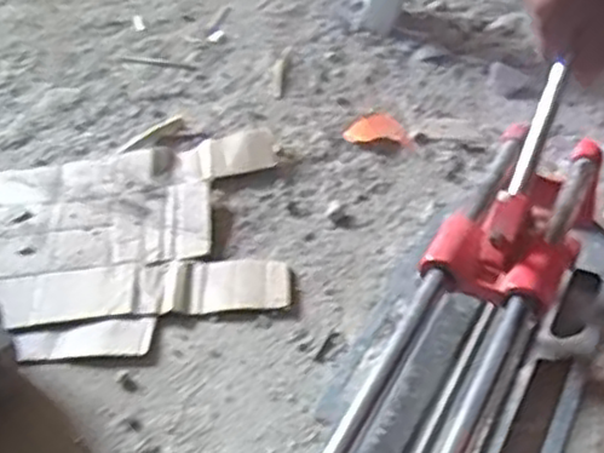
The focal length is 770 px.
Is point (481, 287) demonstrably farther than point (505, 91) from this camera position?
No

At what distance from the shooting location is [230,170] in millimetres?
723

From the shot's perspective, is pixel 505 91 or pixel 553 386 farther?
pixel 505 91

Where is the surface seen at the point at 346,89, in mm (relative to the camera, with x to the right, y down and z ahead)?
(49, -149, 833)

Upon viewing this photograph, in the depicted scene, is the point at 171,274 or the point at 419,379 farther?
the point at 171,274

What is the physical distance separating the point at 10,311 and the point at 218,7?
557 mm

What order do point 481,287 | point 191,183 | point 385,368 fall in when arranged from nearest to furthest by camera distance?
point 385,368 < point 481,287 < point 191,183

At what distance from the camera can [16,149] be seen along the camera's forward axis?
2.628 ft

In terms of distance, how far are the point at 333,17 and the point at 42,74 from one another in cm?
35.9

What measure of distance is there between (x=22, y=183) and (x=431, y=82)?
440 millimetres

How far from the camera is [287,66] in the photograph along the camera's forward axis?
873mm

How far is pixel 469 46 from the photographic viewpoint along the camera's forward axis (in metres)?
0.885

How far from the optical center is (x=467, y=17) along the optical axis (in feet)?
3.025

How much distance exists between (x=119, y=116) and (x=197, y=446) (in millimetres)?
430

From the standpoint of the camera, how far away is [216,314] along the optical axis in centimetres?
60.1

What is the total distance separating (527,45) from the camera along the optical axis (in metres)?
0.881

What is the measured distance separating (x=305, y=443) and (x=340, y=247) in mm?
193

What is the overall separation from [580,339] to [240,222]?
29.9 cm

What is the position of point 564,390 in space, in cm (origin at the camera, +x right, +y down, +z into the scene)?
(17.3, 10.8, 50.7)

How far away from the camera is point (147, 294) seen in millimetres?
616

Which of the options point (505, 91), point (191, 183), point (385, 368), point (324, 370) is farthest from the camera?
point (505, 91)

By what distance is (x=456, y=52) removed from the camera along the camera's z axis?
2.877 ft

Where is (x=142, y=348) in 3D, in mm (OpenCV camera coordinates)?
(-122, 93, 580)
